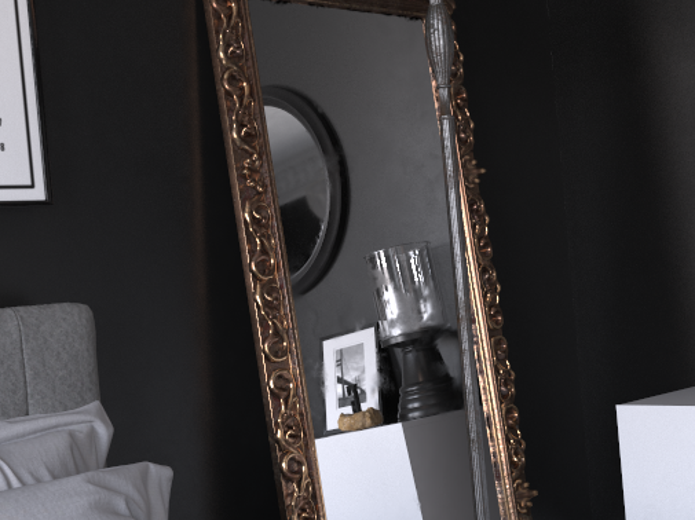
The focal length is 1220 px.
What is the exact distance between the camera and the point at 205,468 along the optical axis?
3.02 m

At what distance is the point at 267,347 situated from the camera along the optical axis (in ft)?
9.92

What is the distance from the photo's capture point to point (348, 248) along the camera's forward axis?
3.32m

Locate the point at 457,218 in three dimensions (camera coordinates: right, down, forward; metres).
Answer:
(0.24, -0.09, 2.73)

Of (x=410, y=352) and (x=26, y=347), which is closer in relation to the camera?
(x=26, y=347)

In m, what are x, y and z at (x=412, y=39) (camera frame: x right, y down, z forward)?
(0.19, -0.65, 3.67)

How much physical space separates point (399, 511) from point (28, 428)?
4.05 feet

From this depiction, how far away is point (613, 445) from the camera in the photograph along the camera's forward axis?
417 centimetres

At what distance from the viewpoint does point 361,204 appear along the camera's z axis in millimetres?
3389

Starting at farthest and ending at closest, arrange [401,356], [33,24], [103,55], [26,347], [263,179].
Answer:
[401,356] → [263,179] → [103,55] → [33,24] → [26,347]

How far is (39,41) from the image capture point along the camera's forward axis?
9.07 feet

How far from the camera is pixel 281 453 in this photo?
9.91 ft

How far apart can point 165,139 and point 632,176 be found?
5.71 feet

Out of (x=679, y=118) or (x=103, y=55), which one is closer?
(x=103, y=55)

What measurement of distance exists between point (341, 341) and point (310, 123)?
1.95 feet

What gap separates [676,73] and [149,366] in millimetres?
2017

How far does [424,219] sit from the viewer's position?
3.58 m

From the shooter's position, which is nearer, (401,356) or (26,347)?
(26,347)

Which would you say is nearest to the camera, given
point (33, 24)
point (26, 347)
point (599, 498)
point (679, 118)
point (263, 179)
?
point (26, 347)

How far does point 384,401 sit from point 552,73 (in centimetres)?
151

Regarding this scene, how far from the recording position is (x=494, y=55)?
4032 mm

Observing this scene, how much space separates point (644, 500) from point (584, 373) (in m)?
0.92

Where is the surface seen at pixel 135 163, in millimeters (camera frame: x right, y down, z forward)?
(-514, -236, 2938)
